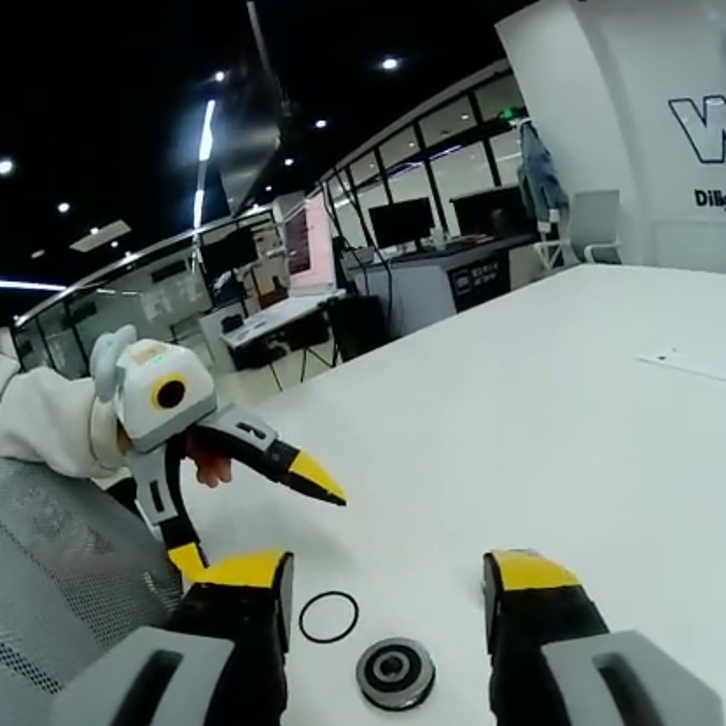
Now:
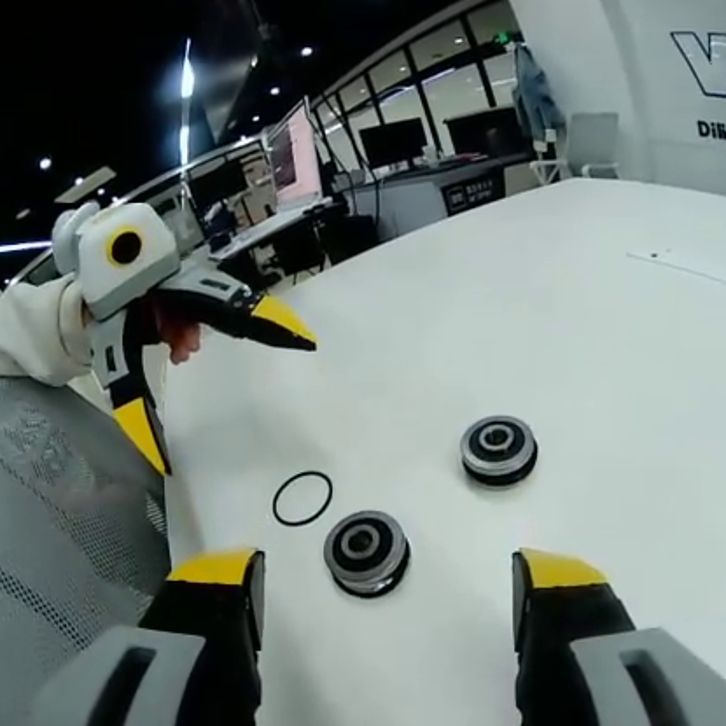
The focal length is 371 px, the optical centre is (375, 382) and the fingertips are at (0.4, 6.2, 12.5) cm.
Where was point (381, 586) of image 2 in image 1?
[408, 703]
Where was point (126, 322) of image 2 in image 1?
[167, 457]
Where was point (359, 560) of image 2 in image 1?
[389, 683]
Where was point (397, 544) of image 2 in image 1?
[426, 670]
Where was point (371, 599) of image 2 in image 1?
[398, 712]
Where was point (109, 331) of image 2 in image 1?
[150, 464]
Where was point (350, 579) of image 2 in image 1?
[380, 697]
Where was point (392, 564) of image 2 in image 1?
[420, 687]
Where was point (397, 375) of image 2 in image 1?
[417, 495]
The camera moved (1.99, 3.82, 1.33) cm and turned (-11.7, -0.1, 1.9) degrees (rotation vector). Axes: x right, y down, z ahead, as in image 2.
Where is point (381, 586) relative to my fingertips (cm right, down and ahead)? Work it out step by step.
In image 1: (408, 703)
Lens distortion: too large to triangulate
Depth by eye ≈ 15.6 cm
Right of the camera ≈ 0.3 cm
Down from the camera ≈ 9.6 cm
From the fingertips = (right, down, depth) − fingertips = (0.3, 9.6, 15.6) − (0.4, 6.2, 12.5) = (-0.1, 3.4, 3.1) cm
Is that point where the fingertips would close? no
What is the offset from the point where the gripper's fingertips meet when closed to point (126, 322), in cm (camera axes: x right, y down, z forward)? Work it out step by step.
In image 1: (167, 457)
Lens distortion: too large to triangulate
Depth by eye ≈ 21.1 cm
Right of the camera ≈ -17.1 cm
Down from the camera ≈ -4.1 cm
From the fingertips = (right, down, depth) − fingertips = (-17.1, -4.1, 21.1) − (0.4, 6.2, 12.5) = (-17.5, -10.3, 8.6) cm
Is that point where the fingertips would close? no
